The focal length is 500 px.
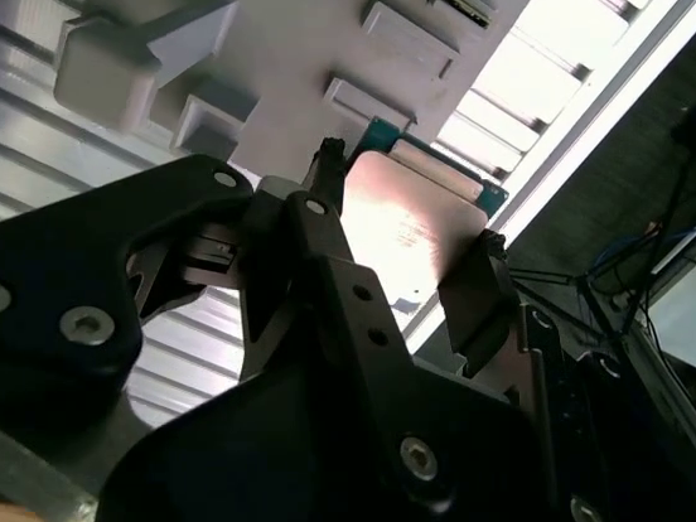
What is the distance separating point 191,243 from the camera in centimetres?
10.1

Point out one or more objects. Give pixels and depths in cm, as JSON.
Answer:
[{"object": "cpu", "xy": [406, 217], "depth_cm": 14.0}, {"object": "grey fixture plate", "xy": [281, 23], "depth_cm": 28.6}]

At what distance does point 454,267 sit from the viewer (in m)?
0.150

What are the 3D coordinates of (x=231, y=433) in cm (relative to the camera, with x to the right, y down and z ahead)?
(-1.5, 2.2, 6.4)

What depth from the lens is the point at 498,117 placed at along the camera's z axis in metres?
0.317

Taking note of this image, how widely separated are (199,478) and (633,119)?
1.331 m

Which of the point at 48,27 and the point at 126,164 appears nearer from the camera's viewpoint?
the point at 48,27

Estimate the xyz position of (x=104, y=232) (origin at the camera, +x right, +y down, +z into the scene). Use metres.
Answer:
(-0.038, -0.005, 0.080)

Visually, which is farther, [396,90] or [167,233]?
[396,90]

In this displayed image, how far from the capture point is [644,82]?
0.298 meters

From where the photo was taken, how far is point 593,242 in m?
1.331

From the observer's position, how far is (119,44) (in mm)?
170

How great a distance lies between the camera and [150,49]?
0.585 feet

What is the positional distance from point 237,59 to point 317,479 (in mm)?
285

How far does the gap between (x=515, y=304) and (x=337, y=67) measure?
0.723 feet

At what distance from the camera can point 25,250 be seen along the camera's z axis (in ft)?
0.231

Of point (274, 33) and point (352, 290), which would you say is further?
point (274, 33)

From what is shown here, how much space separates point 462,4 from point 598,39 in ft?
0.313
